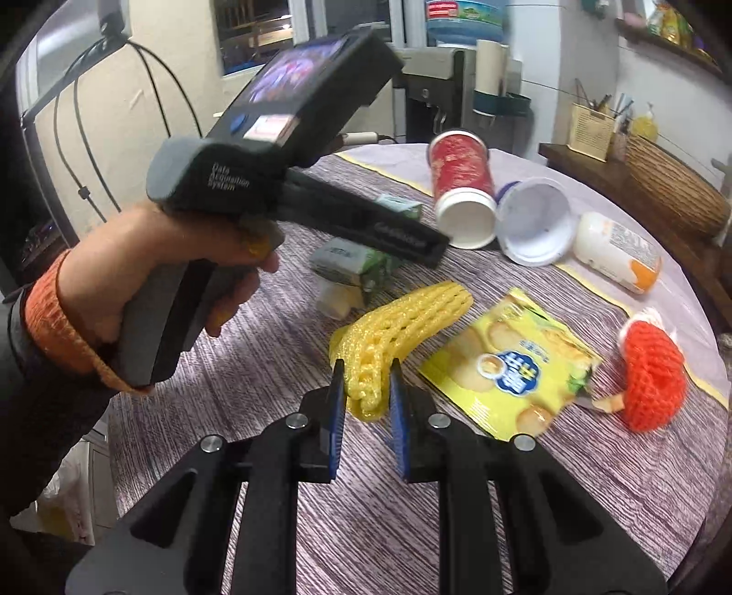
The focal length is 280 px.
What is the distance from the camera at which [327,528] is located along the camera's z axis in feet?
0.39

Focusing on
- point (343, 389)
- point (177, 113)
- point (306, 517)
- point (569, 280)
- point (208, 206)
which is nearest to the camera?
point (208, 206)

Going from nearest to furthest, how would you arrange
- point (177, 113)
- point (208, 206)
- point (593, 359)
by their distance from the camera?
point (208, 206)
point (593, 359)
point (177, 113)

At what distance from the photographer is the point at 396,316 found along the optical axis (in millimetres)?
126

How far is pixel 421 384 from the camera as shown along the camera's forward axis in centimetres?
17.9

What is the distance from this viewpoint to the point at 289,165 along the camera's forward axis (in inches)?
3.68

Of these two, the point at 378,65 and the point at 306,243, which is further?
the point at 306,243

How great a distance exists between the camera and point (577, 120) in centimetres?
51.9

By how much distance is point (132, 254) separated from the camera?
0.230ft

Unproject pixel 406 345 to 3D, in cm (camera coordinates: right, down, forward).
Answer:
(1.7, 2.1, 11.9)

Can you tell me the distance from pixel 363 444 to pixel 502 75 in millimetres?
835

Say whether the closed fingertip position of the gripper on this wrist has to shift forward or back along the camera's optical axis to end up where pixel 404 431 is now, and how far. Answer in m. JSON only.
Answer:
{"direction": "back", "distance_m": 0.057}

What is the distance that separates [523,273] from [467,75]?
68.4cm

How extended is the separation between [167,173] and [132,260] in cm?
3.2

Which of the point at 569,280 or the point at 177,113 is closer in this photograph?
the point at 569,280

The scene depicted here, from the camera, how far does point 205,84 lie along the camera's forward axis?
61.1 centimetres

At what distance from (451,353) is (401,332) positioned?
79mm

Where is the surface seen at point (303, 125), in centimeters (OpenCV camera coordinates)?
(-2.3, -6.2, 8.7)

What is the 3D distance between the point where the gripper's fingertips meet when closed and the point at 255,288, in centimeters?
7.5

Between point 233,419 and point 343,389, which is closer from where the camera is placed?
point 343,389

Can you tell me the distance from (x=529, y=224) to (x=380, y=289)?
0.576 ft

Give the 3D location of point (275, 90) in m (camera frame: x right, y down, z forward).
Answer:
(-0.039, -0.088, 0.092)

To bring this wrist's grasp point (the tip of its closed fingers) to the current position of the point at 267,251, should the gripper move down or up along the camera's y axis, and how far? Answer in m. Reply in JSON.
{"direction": "up", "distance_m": 0.054}

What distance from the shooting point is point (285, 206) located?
0.09 m

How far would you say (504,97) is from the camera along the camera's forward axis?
55.4 cm

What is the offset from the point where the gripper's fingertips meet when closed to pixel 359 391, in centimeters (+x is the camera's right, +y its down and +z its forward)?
(-0.4, -0.2, -3.2)

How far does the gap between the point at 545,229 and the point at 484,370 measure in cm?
18.7
